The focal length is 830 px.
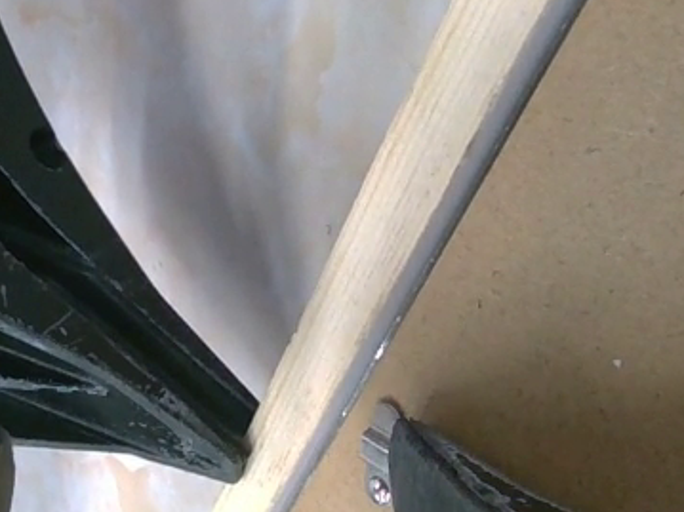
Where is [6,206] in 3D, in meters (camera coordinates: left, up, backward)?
(0.068, 0.010, -0.161)

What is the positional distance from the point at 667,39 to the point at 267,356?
0.122 metres

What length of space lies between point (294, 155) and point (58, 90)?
0.392ft

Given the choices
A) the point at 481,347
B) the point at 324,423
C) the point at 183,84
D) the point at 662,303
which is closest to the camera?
the point at 662,303

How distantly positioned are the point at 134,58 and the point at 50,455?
18.1cm

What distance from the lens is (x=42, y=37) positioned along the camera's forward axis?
0.269 metres

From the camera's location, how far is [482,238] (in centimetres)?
13.8

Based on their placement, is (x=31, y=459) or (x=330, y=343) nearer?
(x=330, y=343)

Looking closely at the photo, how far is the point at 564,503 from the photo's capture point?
0.433 feet

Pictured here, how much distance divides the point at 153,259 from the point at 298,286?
6.6cm

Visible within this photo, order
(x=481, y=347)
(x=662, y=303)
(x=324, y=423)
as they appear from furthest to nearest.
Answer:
1. (x=324, y=423)
2. (x=481, y=347)
3. (x=662, y=303)

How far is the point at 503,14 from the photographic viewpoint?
0.416 feet

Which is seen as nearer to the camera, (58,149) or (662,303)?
(662,303)

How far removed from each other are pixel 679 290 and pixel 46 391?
0.125m

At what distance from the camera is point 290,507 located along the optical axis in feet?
0.596

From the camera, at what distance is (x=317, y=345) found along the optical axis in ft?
0.535

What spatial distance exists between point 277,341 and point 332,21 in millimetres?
75

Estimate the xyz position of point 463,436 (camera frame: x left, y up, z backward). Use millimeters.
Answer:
(-21, -31, -145)

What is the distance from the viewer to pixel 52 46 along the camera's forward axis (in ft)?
0.864

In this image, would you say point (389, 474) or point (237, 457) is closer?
point (389, 474)

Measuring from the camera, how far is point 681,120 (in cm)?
11.3

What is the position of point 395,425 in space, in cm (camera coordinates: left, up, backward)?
(-0.9, -3.1, -15.2)

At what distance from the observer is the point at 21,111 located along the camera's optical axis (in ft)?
0.524
